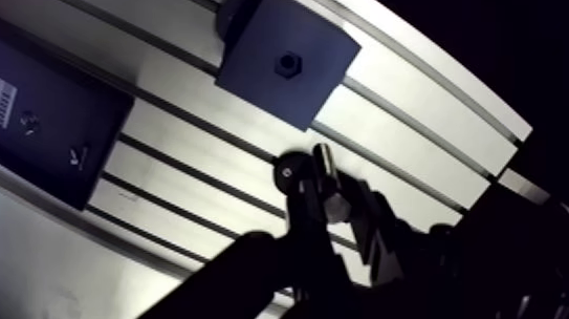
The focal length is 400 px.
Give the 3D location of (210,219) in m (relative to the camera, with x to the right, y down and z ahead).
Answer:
(-0.077, 0.063, 0.411)

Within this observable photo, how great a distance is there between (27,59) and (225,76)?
183mm

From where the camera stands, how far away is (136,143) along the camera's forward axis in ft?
1.212

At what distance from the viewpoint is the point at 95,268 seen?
16.78 inches

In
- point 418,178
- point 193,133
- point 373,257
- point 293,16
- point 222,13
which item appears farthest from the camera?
point 418,178

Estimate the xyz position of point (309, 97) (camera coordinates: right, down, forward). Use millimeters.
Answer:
(18, -43, 279)

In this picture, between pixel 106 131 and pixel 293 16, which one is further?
pixel 106 131

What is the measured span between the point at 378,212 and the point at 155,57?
0.836 feet

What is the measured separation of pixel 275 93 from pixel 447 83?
0.187 meters

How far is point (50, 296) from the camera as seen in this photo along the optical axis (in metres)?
0.449

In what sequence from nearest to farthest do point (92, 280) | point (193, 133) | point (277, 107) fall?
point (277, 107)
point (193, 133)
point (92, 280)

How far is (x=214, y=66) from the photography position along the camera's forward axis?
340 mm

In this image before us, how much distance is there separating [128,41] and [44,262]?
29.9 cm

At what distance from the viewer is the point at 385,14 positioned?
1.049 ft

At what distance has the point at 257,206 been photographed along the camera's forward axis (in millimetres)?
408

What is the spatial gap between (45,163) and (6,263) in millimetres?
190

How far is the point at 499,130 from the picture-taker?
38.5 centimetres

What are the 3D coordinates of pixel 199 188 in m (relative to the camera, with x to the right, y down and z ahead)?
(-0.084, 0.029, 0.392)

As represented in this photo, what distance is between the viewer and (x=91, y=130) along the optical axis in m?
0.349

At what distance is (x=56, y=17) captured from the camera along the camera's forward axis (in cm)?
30.0

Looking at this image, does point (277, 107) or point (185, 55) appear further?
point (185, 55)

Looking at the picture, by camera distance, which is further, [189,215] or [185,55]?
[189,215]

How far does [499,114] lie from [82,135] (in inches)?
16.35
